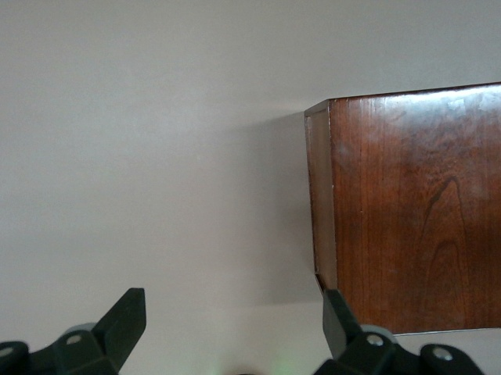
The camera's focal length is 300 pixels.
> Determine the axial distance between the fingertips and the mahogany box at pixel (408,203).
0.243 m.
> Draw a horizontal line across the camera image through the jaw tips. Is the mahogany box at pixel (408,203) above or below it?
Above.
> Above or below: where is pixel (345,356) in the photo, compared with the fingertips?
Below.
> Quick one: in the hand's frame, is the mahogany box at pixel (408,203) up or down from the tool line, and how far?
Up by 0.024 m.
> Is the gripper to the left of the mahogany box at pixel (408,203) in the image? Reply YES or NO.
YES.
